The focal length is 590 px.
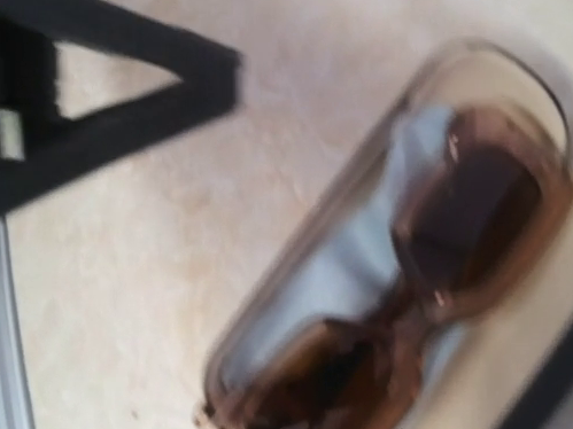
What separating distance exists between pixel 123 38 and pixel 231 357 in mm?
113

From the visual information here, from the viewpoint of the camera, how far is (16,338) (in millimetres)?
328

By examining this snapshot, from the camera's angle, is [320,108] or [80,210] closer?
[320,108]

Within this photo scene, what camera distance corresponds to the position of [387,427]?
169mm

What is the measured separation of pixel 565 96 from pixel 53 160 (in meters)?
0.183

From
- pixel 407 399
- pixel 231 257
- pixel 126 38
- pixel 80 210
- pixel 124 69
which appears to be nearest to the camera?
pixel 126 38

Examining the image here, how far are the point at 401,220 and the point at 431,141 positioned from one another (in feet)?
0.096

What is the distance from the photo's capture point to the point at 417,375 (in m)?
0.174

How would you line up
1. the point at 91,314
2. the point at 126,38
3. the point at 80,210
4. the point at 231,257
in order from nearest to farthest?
the point at 126,38
the point at 231,257
the point at 91,314
the point at 80,210

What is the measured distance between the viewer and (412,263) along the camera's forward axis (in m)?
0.179

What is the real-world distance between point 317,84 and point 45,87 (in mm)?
149

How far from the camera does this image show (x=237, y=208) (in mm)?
276

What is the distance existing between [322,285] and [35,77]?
0.112 m

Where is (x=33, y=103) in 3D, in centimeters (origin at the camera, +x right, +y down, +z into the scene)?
(-7.4, -3.2, 16.1)

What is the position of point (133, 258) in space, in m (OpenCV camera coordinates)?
(-0.080, 0.023, 0.301)

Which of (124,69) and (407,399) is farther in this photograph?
(124,69)

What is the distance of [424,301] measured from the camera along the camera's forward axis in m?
0.179

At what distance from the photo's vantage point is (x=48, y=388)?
0.296 metres

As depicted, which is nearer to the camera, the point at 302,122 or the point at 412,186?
the point at 412,186

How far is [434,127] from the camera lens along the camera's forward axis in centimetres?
19.0

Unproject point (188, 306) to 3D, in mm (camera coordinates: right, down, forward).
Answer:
(-45, 43, 267)

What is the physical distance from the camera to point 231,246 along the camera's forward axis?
0.268m

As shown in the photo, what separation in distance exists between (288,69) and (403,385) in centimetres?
18.1
